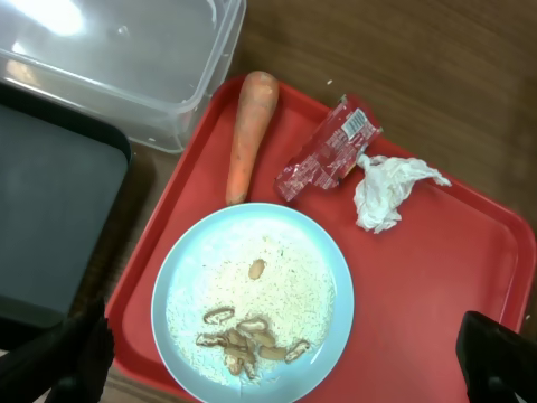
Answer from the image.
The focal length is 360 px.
The side of the image the white tissue must move toward to reach the black tray @ <5, 224> is the left.
If the robot picked up the carrot, it would carry it to the white tissue by moving it to the right in the frame.
Horizontal move in the image needed to bring the white tissue to the pale blue plate @ <251, 300>: left.
